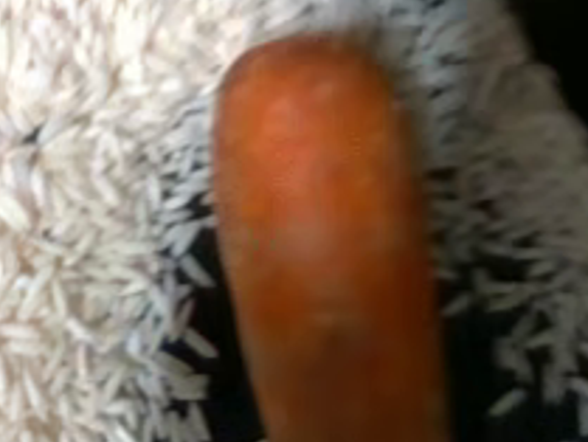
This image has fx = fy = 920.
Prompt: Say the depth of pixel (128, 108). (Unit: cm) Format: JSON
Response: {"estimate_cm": 13.8}

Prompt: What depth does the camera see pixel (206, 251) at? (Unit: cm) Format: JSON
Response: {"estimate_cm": 14.1}

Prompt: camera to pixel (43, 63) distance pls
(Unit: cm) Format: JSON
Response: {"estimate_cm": 13.5}

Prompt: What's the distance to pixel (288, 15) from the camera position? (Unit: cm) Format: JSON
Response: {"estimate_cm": 14.3}

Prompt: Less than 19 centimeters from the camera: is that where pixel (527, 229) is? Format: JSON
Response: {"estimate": true}

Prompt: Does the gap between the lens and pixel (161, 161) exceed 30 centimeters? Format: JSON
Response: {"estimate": false}

